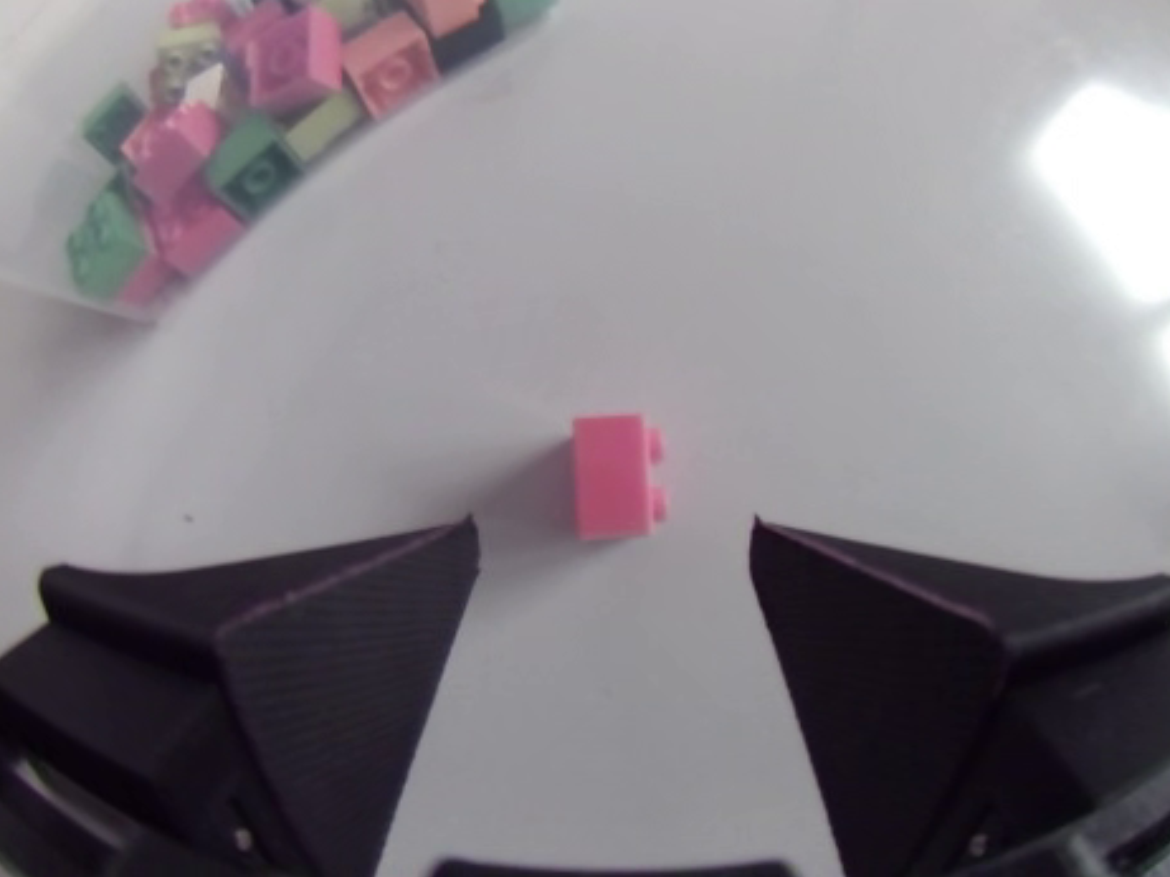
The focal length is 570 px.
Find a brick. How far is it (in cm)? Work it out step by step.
Pixel: (616, 480)
Edge pixels: (615, 414), (621, 538)
Span in the image = √((621 - 615)² + (538 - 414)²) = 124 px
True span ≈ 3.2 cm
Distance from the camera = focal length × true span / span in the image = 570 × 3.2 / 124 = 14.7 cm
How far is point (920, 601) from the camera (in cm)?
5.3
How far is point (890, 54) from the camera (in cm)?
21.5
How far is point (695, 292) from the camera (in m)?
0.189
